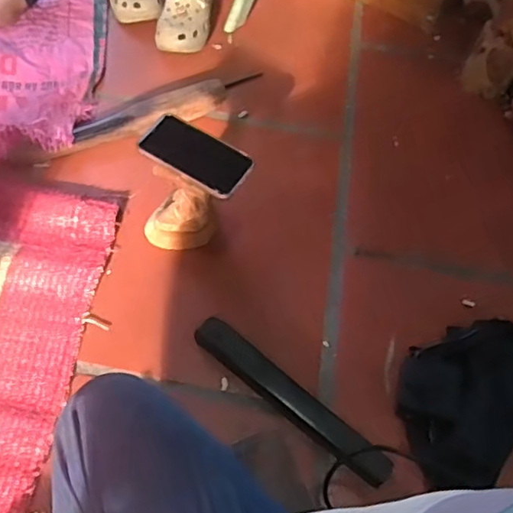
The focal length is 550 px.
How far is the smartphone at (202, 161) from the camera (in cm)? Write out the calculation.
Edges: (150, 128), (242, 182)
True size across the line of sight ≈ 14.1 cm
Apparent size = √((242 - 150)² + (182 - 128)²) = 107 px
Distance = focal length · true size / apparent size = 550 · 14.1 / 107 = 72.5 cm
